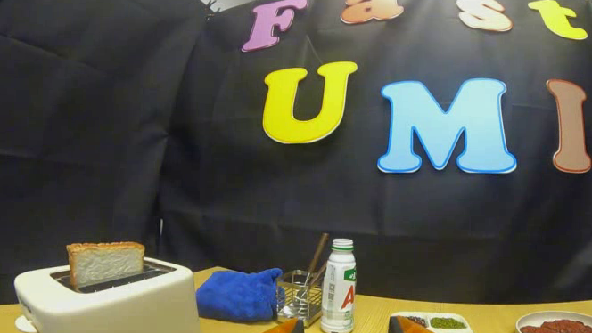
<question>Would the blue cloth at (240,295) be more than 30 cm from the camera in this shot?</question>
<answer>yep</answer>
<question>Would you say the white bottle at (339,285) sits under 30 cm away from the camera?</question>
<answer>nope</answer>
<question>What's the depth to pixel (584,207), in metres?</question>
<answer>About 0.475 m from the camera.</answer>
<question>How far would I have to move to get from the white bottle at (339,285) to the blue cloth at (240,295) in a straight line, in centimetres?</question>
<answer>The distance is about 20.6 cm.</answer>
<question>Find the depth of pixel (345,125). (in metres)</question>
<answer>Estimated at 0.823 m.</answer>
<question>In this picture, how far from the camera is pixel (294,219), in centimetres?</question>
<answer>The depth is 83.3 cm.</answer>
